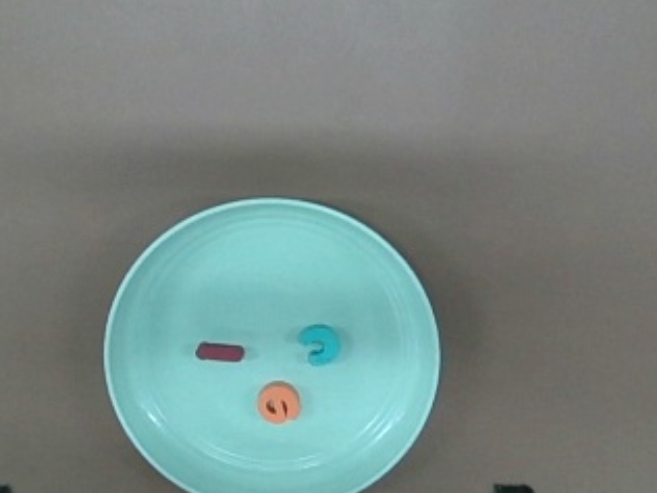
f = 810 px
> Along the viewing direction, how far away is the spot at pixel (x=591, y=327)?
19.8 inches
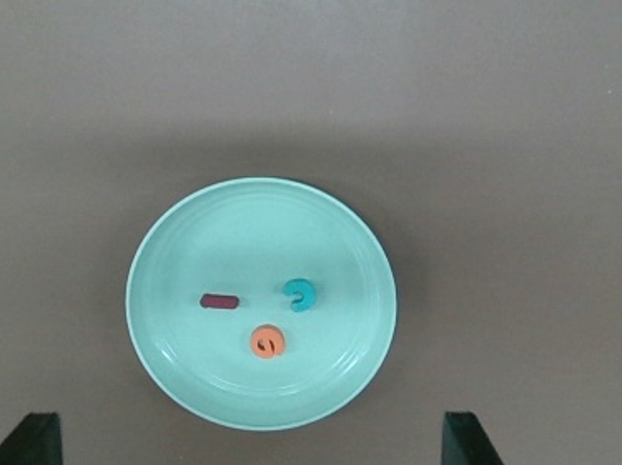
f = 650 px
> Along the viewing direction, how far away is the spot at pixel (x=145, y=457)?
21.2 inches
